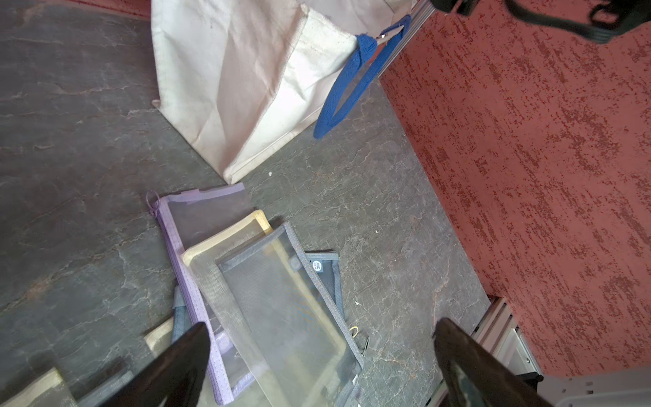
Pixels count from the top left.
The sideways and vertical offset from the gripper's axis to the bag at (229, 88) is 11 cm left and 8 cm up.
The gripper's remaining advance to be level with the bag at (229, 88) is 22 cm.
